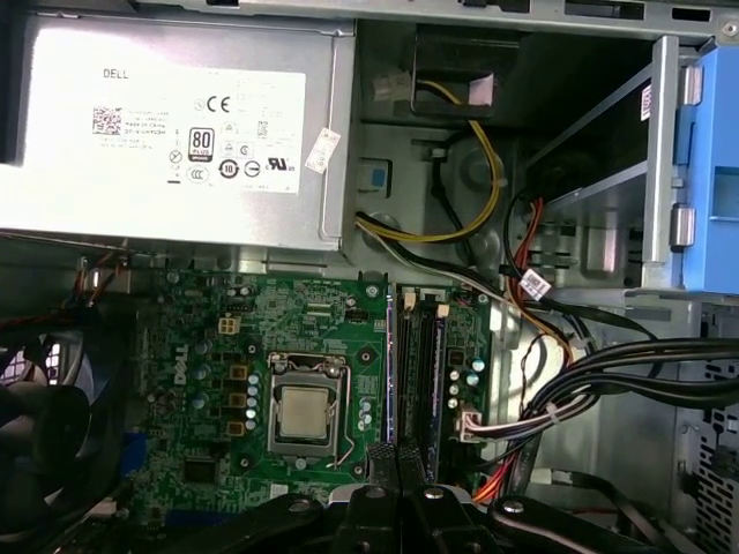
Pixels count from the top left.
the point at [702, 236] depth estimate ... 149 mm
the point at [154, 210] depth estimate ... 161 mm
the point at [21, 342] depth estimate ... 178 mm
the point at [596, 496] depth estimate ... 300 mm
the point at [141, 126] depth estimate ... 160 mm
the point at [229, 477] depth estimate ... 299 mm
